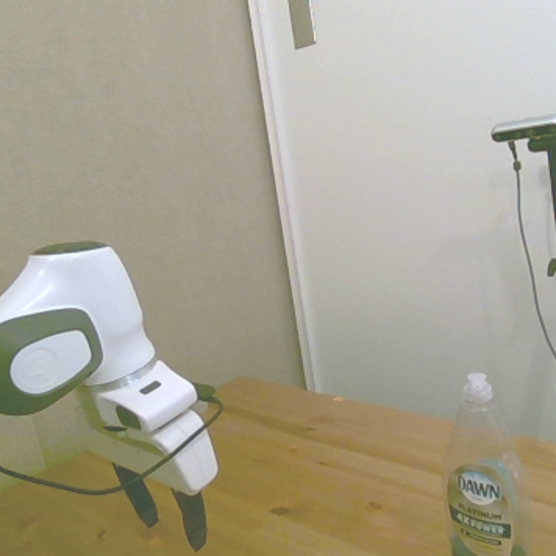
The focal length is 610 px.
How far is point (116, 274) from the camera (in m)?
0.58
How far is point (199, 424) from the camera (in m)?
0.60
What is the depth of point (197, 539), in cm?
66.7
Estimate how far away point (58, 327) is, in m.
0.53
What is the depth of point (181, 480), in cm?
60.0
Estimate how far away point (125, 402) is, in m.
0.59
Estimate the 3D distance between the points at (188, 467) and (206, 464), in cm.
2.2
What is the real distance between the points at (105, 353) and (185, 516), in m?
0.20
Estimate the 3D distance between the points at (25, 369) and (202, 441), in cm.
17.7
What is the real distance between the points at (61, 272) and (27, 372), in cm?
9.6
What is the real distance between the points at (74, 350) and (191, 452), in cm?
14.7
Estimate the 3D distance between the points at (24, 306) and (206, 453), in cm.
21.7
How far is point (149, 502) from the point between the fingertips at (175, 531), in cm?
4.9
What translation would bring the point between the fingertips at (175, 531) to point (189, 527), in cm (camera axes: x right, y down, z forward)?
2.8, -2.4, -5.2
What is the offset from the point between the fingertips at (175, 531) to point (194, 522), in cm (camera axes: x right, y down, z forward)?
3.2, -2.7, -4.8
